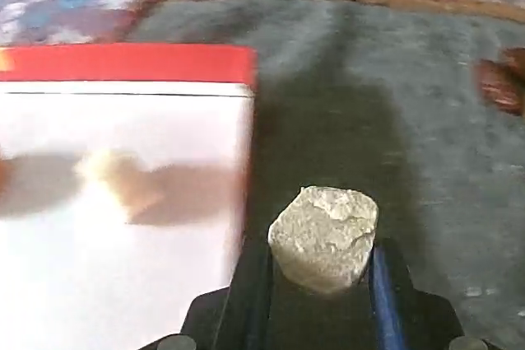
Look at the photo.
**In relation to the red-rimmed white tray at [194, 65], is the beige crumbly block at [322, 239] right or left in the image?**
right

**To place the red-rimmed white tray at [194, 65] at the beige crumbly block at [322, 239], would a person move it down or up in the picture?**
down

**If a person carried the red-rimmed white tray at [194, 65] to the beige crumbly block at [322, 239], would they be moving it farther from the camera or closer to the camera?**
closer

**Based on the photo, is the beige crumbly block at [322, 239] too wide to grip with fingers that open to 5 cm? (Y/N)**
N

